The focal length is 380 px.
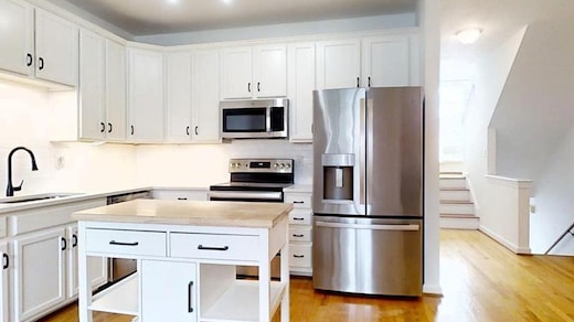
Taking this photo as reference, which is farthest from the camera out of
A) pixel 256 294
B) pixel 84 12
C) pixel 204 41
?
pixel 204 41

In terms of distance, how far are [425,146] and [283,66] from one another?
165cm

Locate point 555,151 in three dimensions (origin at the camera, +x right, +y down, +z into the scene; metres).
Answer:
(4.10, -0.15, 5.85)

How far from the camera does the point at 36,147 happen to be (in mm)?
3172

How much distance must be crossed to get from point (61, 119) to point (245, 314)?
2.56m

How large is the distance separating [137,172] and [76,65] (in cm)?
164

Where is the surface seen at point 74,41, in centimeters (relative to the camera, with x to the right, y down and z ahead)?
(-184, -104, 320)

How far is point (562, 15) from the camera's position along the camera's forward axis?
157 inches

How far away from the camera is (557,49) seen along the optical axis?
4488 millimetres

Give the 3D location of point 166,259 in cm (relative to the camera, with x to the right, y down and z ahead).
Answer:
(-60, 49, 184)

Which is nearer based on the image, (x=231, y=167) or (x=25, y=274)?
(x=25, y=274)

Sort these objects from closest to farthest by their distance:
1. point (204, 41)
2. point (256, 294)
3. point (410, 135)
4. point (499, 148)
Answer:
1. point (256, 294)
2. point (410, 135)
3. point (204, 41)
4. point (499, 148)

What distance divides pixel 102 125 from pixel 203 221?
2.35 meters

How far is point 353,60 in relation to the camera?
3796 mm

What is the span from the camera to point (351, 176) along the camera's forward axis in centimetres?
328

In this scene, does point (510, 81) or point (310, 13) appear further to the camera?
point (510, 81)

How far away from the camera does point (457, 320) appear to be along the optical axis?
9.20ft

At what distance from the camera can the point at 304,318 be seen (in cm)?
282

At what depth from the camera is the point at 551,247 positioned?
5.57m

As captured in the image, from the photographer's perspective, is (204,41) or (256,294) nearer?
(256,294)

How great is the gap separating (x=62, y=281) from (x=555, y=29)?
5432mm

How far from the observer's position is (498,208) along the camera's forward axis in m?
5.21

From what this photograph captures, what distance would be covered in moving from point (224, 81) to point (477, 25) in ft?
9.62
